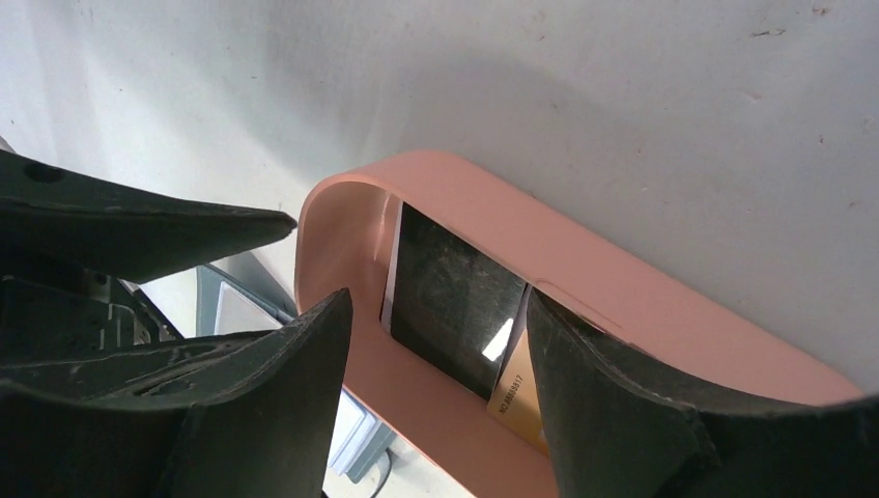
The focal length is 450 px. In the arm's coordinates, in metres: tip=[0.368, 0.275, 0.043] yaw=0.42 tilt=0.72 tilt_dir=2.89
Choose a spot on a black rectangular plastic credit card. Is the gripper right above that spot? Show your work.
Black rectangular plastic credit card: pixel (457, 301)
Going straight down, the gripper lands at: (464, 278)
Offset right in the image ~ -0.003 m
Offset up in the image ~ -0.012 m
Image right, in the arm's axes = (cos(yaw), sin(yaw)) = (cos(0.42), sin(0.42)) = (0.913, 0.408)
Image up, in the arm's axes = (-sin(yaw), cos(yaw)) = (-0.408, 0.913)
Move = offset right * image right + offset up * image up = -0.003 * (0.913, 0.408) + (-0.012) * (-0.408, 0.913) = (0.002, -0.012) m
Goal = tip + move = (0.368, 0.275) + (0.002, -0.012) = (0.370, 0.263) m
Length of the move = sqrt(0.002**2 + (-0.012)**2) = 0.012 m
Lined up (within 0.02 m)? 0.012 < 0.02, so yes
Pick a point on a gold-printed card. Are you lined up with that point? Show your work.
Gold-printed card: pixel (519, 394)
Going straight down, the gripper lands at: (464, 278)
Offset right in the image ~ 0.025 m
Offset up in the image ~ -0.045 m
Image right, in the arm's axes = (cos(yaw), sin(yaw)) = (cos(0.42), sin(0.42)) = (0.913, 0.408)
Image up, in the arm's axes = (-sin(yaw), cos(yaw)) = (-0.408, 0.913)
Move = offset right * image right + offset up * image up = 0.025 * (0.913, 0.408) + (-0.045) * (-0.408, 0.913) = (0.041, -0.031) m
Goal = tip + move = (0.368, 0.275) + (0.041, -0.031) = (0.409, 0.244) m
Length of the move = sqrt(0.041**2 + (-0.031)**2) = 0.051 m
Lined up (within 0.02 m)? 0.051 >= 0.02, so no
